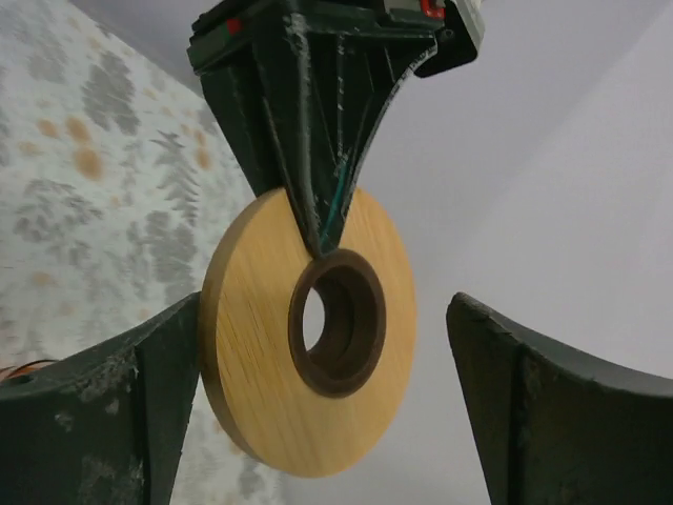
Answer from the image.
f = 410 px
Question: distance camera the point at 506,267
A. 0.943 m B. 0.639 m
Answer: B.

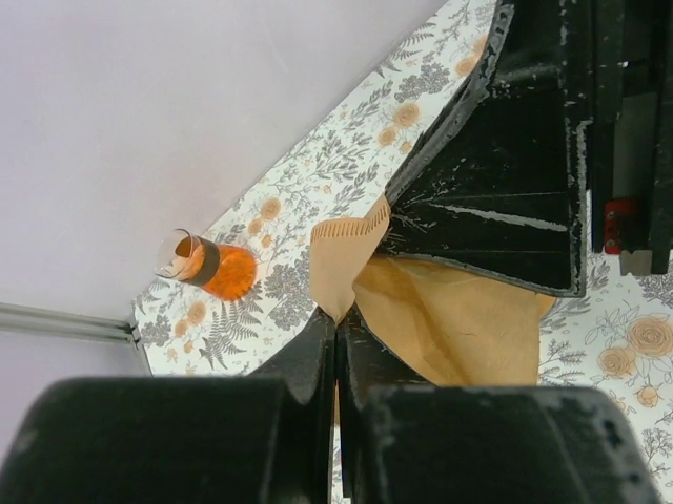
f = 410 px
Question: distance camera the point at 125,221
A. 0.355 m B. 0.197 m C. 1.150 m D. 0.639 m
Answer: D.

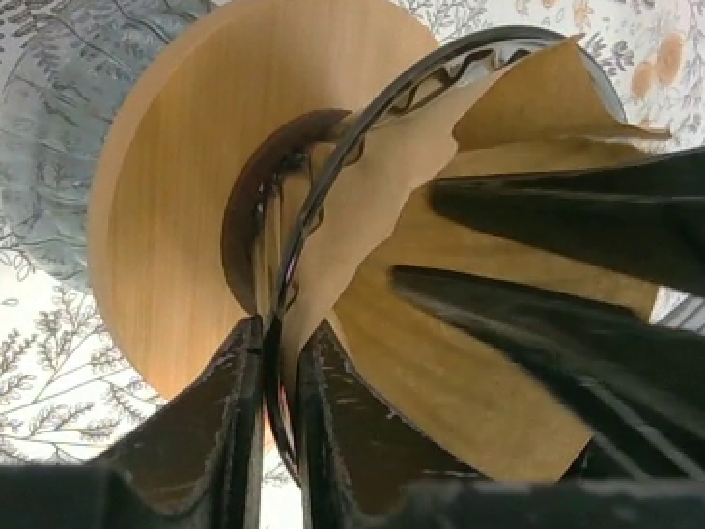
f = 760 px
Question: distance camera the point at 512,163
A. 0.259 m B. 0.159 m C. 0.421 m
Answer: B.

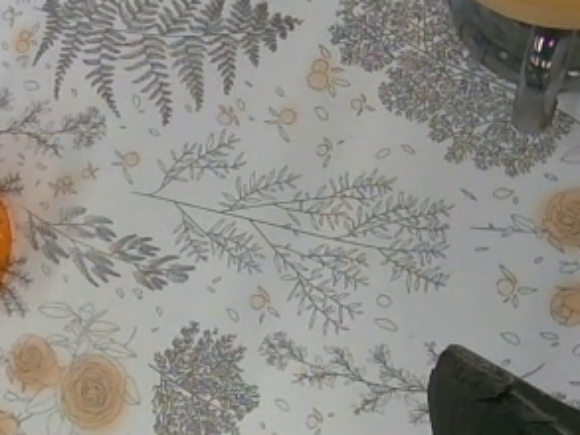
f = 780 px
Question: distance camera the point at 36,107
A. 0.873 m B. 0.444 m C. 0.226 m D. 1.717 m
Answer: B.

